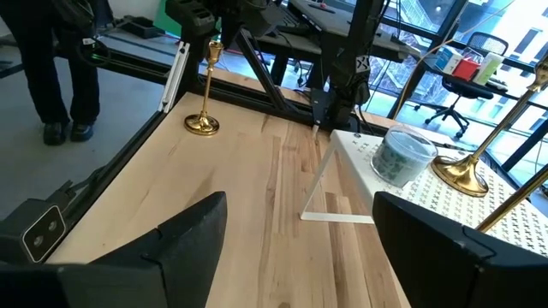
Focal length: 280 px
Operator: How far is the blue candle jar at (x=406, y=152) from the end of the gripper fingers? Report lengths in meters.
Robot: 0.189 meters.
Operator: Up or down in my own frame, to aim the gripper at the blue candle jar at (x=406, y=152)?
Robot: Down.
